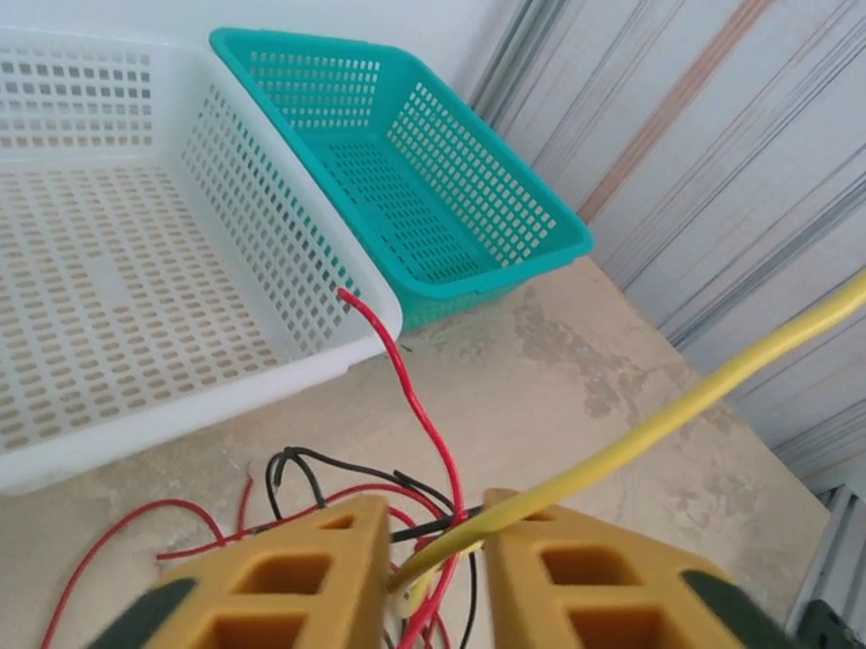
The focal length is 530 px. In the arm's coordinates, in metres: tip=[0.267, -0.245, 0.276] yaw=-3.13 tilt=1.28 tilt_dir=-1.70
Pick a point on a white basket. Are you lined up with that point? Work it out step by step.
White basket: at (176, 256)
Where the gripper would land if it went straight down: below the picture
Offset right in the picture ≈ -0.118 m
Offset up in the picture ≈ 0.293 m
Picture right, in the arm's axes = (cos(yaw), sin(yaw)) = (cos(-3.13), sin(-3.13)) = (-1.000, -0.012)
Picture up, in the arm's axes = (-sin(yaw), cos(yaw)) = (0.012, -1.000)
Move = offset right × picture right + offset up × picture up = -0.118 × (-1.000, -0.012) + 0.293 × (0.012, -1.000) = (0.122, -0.292) m
Goal = tip + move = (0.267, -0.245) + (0.122, -0.292) = (0.389, -0.537) m
Distance to move = √(0.122² + (-0.292)²) = 0.316 m
Lined up (within 0.02 m)? 0.316 ≥ 0.02, so no
